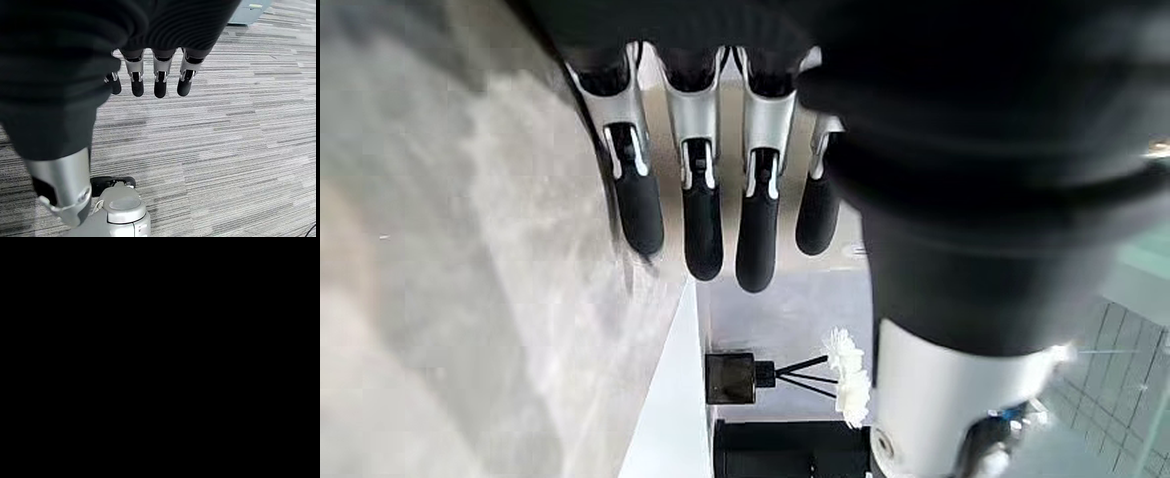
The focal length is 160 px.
Q: please estimate depth for pixel 255,11
[m] Reply in plain English.
A: The depth at pixel 255,11 is 0.848 meters.
Q: How far is pixel 209,117 from me, looking through this camera, in m? Reply in plain English.
A: The distance from the camera to pixel 209,117 comes out to 0.736 meters.
Q: How far does the camera sit from pixel 169,211, in m? Reply in plain English.
A: The image puts pixel 169,211 at a depth of 0.591 meters.
Q: How far is pixel 286,112 from me, looking through this camera, in m? Reply in plain English.
A: The depth at pixel 286,112 is 0.828 meters.
Q: What distance separates pixel 239,147 from the camera, in m? Reply in plain English.
A: In camera coordinates, pixel 239,147 has a depth of 0.720 meters.
Q: I want to know how far pixel 21,183 is from the camera. [m] Reply in plain English.
A: In this image, the depth of pixel 21,183 is roughly 0.537 meters.
